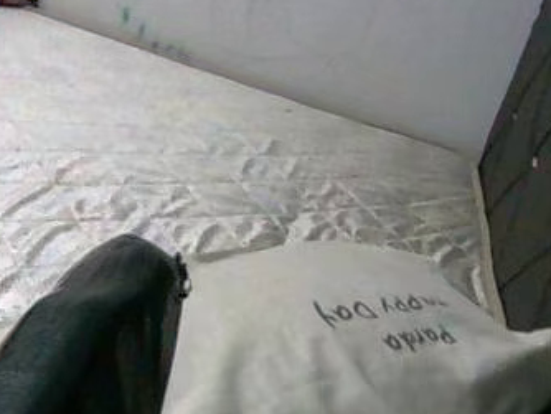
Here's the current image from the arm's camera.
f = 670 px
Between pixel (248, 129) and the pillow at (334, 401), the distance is 86.8cm.
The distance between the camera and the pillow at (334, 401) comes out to 44.7cm.
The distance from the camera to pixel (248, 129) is 126.6cm.
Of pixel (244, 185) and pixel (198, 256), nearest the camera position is pixel (198, 256).
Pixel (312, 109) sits 143.9cm from the camera.
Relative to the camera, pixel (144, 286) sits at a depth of 8.7cm.
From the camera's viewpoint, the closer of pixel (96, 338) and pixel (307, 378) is pixel (96, 338).
